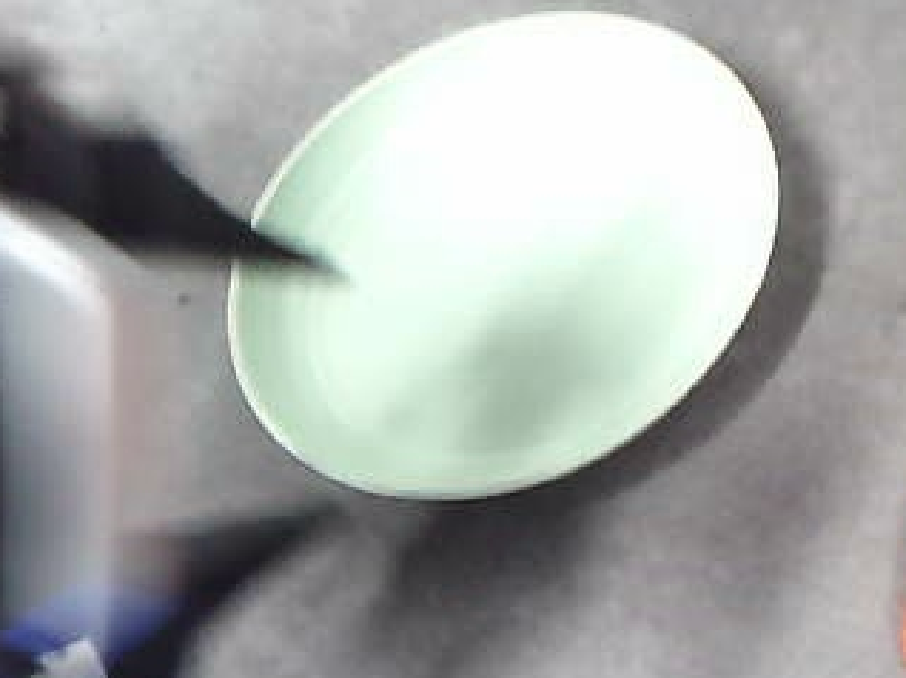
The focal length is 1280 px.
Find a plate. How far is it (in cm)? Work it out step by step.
Pixel: (542, 203)
Edges: (266, 423), (744, 88)
Size in the image = √((744 − 266)² + (423 − 88)²) = 584 px
Actual size ≈ 20.0 cm
Depth = focal length × actual size ÷ size in the image = 1280 × 20.0 ÷ 584 = 43.8 cm
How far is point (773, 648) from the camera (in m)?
0.369
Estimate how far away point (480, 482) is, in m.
0.413
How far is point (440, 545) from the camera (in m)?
0.420
